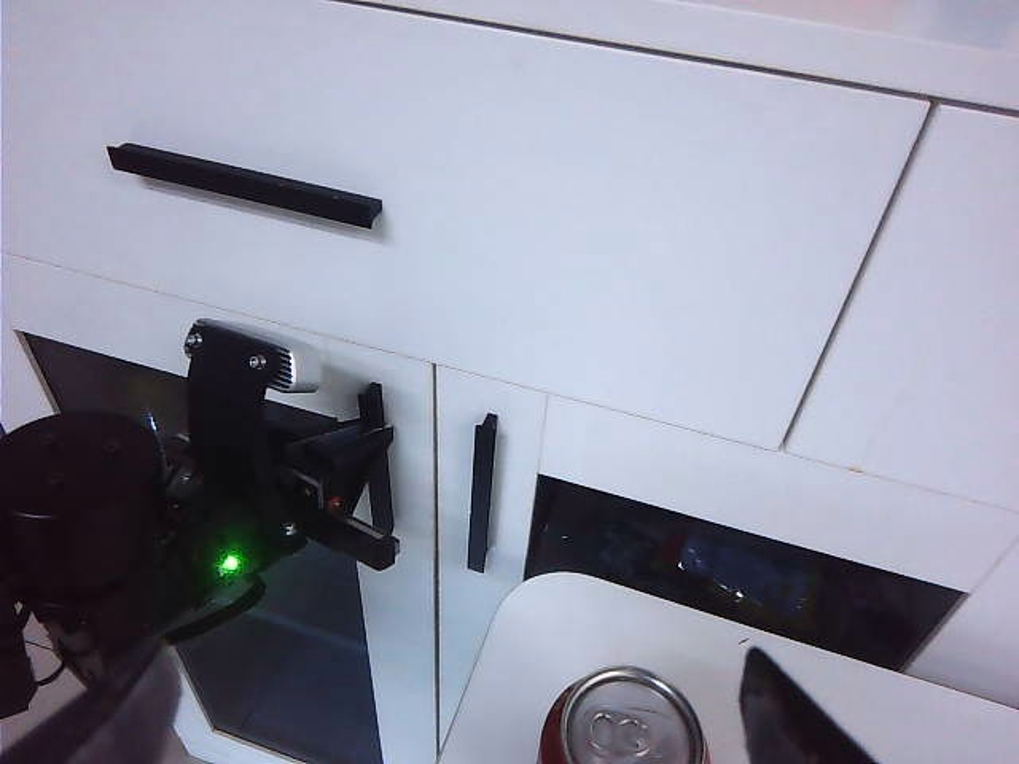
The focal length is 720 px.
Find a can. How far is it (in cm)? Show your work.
Pixel: (621, 715)
Edges: (548, 715), (694, 715)
Span in pixels = 694 − 548 = 146 px
Real span ≈ 5.6 cm
Depth = focal length × real span / span in pixels = 720 × 5.6 / 146 = 27.6 cm
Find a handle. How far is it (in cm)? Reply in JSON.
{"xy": [359, 210], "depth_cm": 35.4}
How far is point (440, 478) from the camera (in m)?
0.48
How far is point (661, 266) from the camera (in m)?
0.34
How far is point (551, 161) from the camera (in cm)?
32.0
